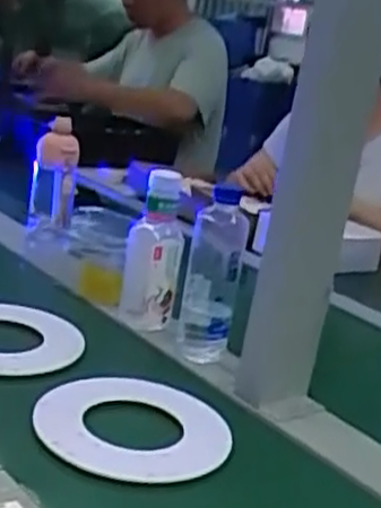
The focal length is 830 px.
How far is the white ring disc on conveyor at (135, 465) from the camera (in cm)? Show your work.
Edge pixels: (32, 410), (232, 449)
Real size ≈ 20.8 cm
Size in pixels = √((232 - 32)² + (449 - 410)²) = 204 px
Depth = focal length × real size / size in pixels = 830 × 20.8 / 204 = 84.6 cm
